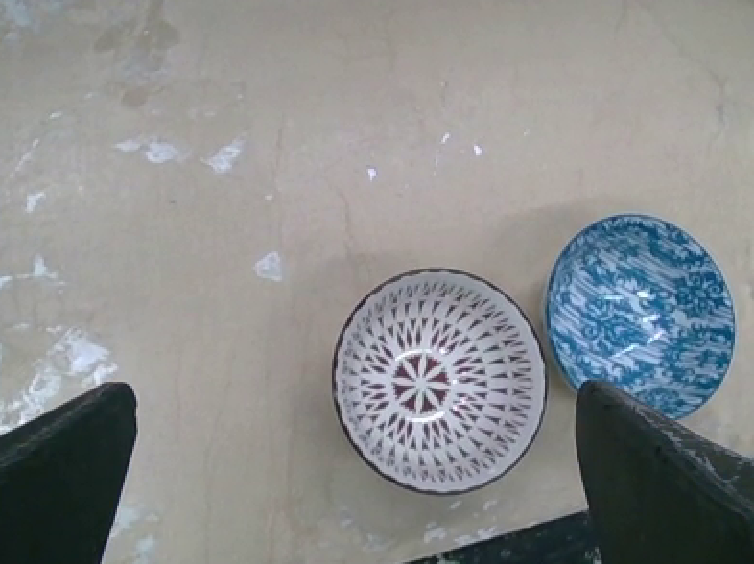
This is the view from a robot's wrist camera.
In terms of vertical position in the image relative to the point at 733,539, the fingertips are further up.
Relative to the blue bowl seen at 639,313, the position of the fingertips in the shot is lower.
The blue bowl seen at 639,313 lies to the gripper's right.
